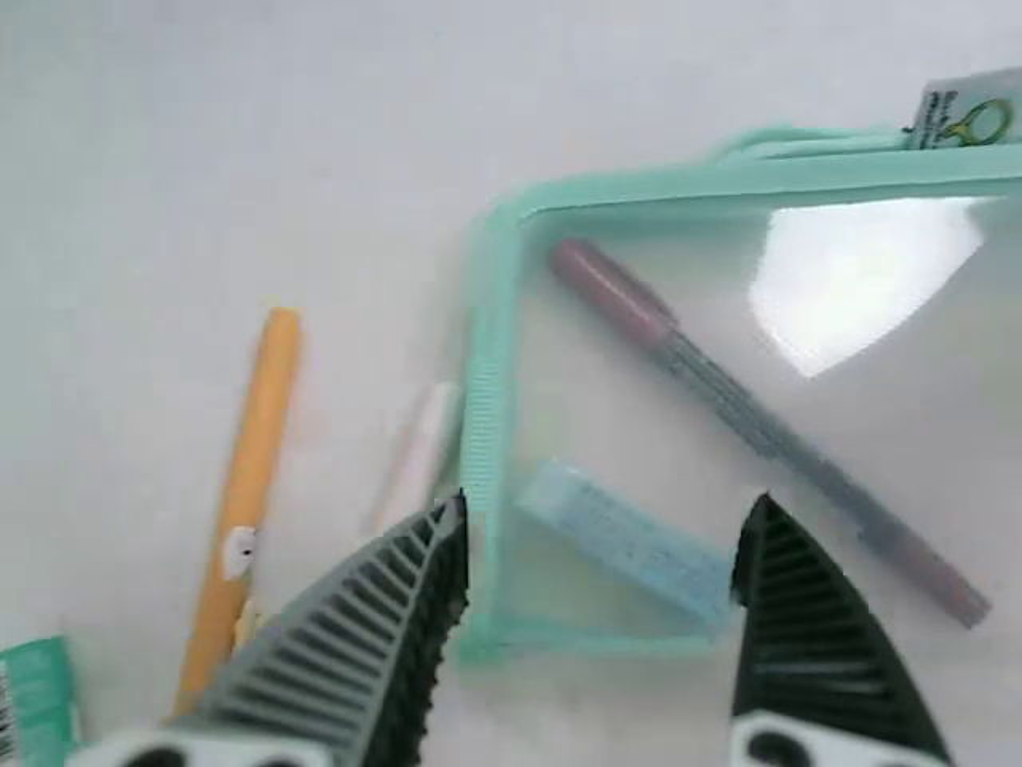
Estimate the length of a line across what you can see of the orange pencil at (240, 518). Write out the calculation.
Actual size ≈ 1.3 cm
Edge pixels: (216, 512), (261, 523)
Apparent size = √((261 - 216)² + (523 - 512)²) = 46 px
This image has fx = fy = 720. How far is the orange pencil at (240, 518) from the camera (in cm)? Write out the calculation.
Depth = focal length × actual size / apparent size = 720 × 1.3 / 46 = 20.3 cm
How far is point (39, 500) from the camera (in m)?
0.224
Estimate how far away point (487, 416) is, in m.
0.196
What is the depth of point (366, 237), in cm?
23.5
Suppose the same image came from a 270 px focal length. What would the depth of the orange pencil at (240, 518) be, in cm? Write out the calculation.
Depth = focal length × actual size / apparent size = 270 × 1.3 / 46 = 7.6 cm
